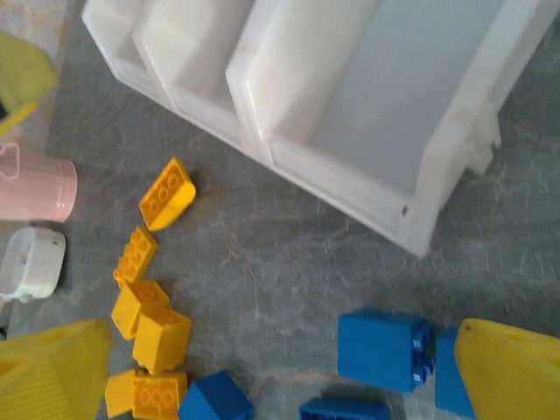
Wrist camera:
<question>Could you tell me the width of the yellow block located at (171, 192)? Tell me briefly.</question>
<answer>About 3.9cm.</answer>
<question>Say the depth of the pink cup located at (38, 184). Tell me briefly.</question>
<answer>I'd say 42.0cm.</answer>
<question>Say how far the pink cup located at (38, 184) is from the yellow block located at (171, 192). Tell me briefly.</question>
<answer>My estimate is 23.8cm.</answer>
